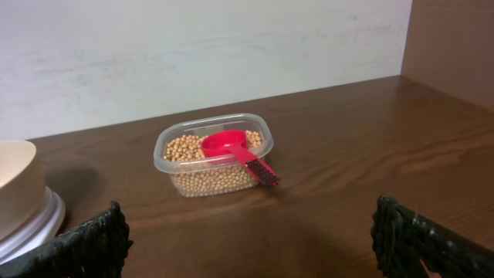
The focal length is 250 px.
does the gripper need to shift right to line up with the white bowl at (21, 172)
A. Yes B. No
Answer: B.
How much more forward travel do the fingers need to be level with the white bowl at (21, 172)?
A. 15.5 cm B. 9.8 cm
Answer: A.
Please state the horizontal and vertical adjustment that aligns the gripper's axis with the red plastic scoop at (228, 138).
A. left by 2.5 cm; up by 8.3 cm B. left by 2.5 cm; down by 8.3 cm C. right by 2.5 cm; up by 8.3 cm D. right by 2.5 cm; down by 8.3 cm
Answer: B.
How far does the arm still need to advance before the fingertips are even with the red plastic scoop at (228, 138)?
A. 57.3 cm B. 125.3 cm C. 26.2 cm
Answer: C.
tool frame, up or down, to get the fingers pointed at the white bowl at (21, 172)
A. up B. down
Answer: B.
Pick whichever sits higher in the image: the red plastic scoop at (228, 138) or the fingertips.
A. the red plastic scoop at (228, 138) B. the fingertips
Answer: A.
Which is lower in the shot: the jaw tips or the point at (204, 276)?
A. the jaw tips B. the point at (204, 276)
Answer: B.
